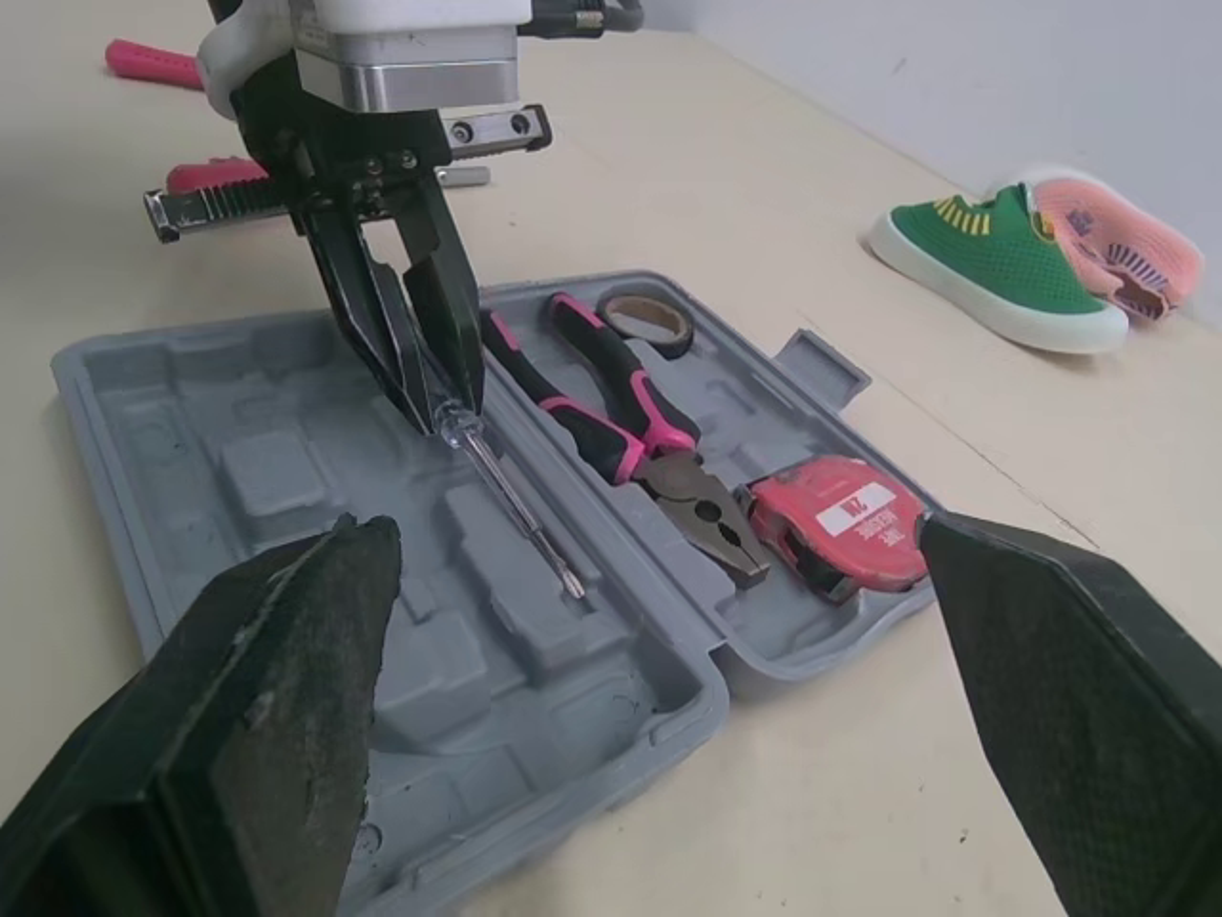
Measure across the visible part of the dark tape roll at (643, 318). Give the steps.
Real size ≈ 4.3 cm
Opposite edges: (605, 298), (690, 343)
Apparent size = √((690 − 605)² + (343 − 298)²) = 96 px
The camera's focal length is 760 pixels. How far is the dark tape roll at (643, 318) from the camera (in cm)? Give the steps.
Depth = focal length × real size ÷ apparent size = 760 × 4.3 ÷ 96 = 34.0 cm
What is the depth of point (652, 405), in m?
0.27
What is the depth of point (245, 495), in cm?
19.8
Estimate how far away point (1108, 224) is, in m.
0.56
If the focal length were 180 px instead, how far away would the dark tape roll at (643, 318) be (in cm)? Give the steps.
Depth = focal length × real size ÷ apparent size = 180 × 4.3 ÷ 96 = 8.1 cm
